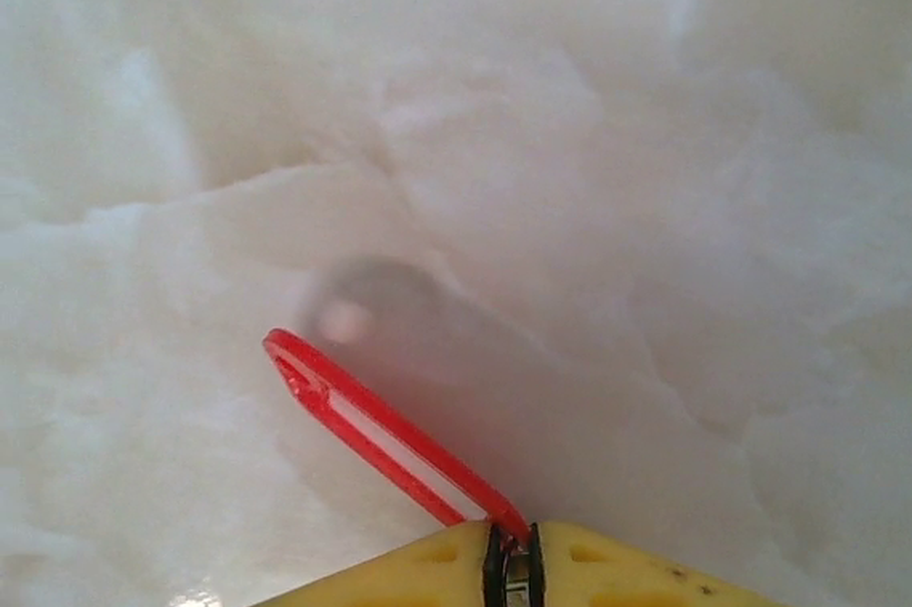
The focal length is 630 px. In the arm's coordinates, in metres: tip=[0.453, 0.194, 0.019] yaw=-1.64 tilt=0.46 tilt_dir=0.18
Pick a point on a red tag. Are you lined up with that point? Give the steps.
Red tag: at (375, 431)
Spot straight below the gripper: (517, 550)
Offset right in the picture ≈ -0.023 m
Offset up in the picture ≈ 0.016 m
Picture right, in the arm's axes = (cos(yaw), sin(yaw)) = (cos(-1.64), sin(-1.64)) = (-0.069, -0.998)
Picture up, in the arm's axes = (-sin(yaw), cos(yaw)) = (0.998, -0.069)
Move = offset right × picture right + offset up × picture up = -0.023 × (-0.069, -0.998) + 0.016 × (0.998, -0.069) = (0.018, 0.022) m
Target = tip + move = (0.453, 0.194) + (0.018, 0.022) = (0.471, 0.216) m
Length of the move = √(0.018² + 0.022²) = 0.028 m
Lined up (within 0.02 m)? 0.028 ≥ 0.02, so no
